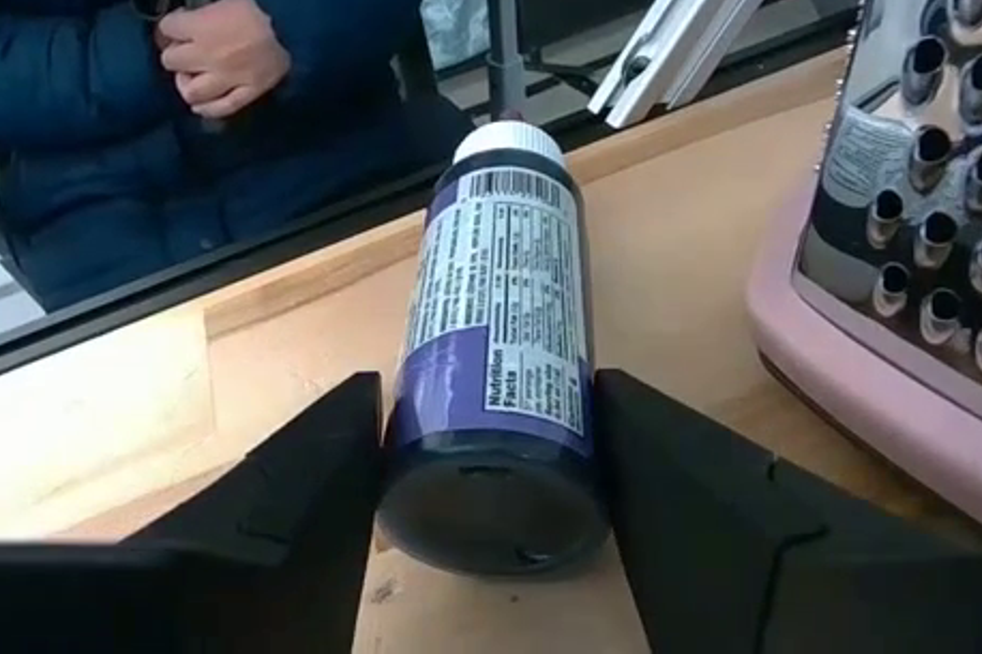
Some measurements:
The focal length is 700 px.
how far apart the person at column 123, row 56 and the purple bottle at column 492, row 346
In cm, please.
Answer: It comes to 55.6 cm.
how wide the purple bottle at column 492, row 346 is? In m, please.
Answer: Around 0.029 m, I'd say.
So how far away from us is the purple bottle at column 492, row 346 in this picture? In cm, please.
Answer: The depth is 10.0 cm.
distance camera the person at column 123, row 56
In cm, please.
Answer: Around 55.7 cm.
